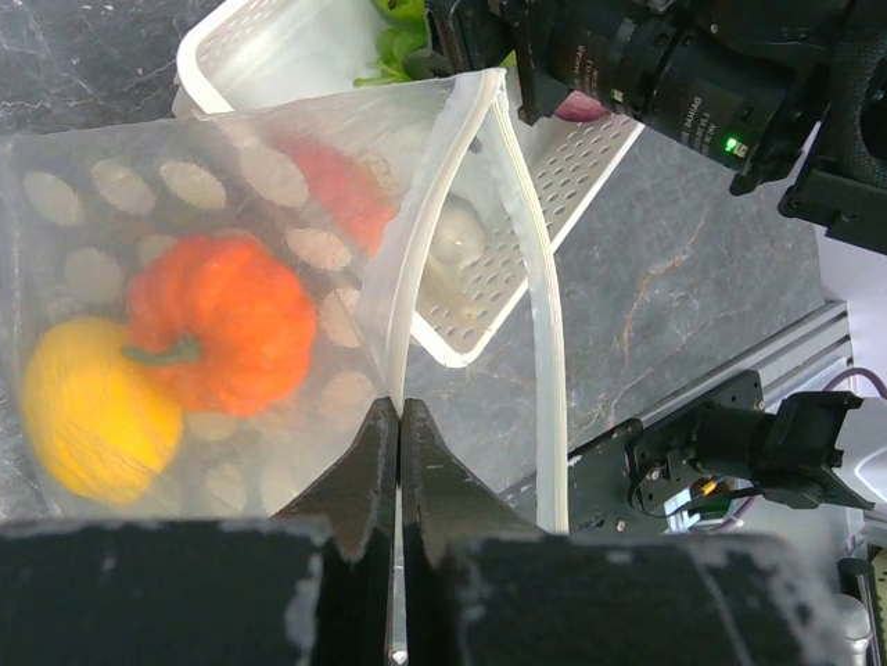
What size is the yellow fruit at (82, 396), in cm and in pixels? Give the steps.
True span ≈ 8.4 cm
Edge pixels: (41, 340), (148, 486)
Span in pixels = √((148 - 41)² + (486 - 340)²) = 181 px
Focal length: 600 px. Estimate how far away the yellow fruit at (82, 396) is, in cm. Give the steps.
Depth = focal length · true span / span in pixels = 600 · 8.4 / 181 = 27.8 cm
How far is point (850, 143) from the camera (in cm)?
20.5
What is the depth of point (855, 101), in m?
0.200
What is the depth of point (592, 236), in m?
0.491
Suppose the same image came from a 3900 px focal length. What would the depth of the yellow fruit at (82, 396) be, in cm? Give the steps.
Depth = focal length · true span / span in pixels = 3900 · 8.4 / 181 = 181.0 cm
